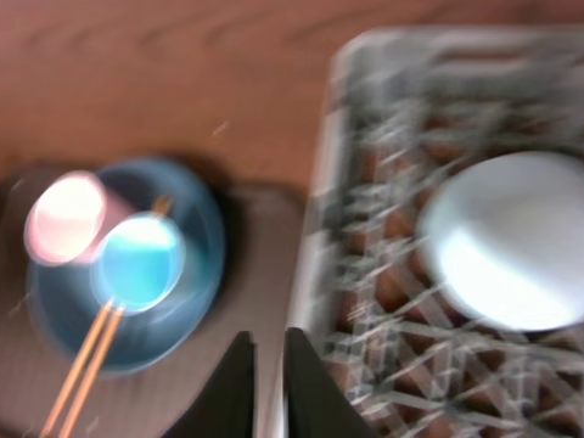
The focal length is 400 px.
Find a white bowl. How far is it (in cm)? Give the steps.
Position in the image: (529, 257)
Endpoints: (506, 155), (546, 328)
Size in pixels = √((546 − 506)² + (328 − 155)²) = 178 px
Real size ≈ 11.1 cm
Distance from the camera = focal length × real size ÷ size in pixels = 400 × 11.1 ÷ 178 = 24.9 cm
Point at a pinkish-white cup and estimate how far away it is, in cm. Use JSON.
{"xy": [78, 211], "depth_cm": 35.1}
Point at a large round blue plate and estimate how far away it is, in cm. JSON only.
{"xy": [144, 180], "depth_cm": 41.6}
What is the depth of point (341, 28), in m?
0.425
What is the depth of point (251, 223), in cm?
39.6
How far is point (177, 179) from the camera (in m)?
0.389
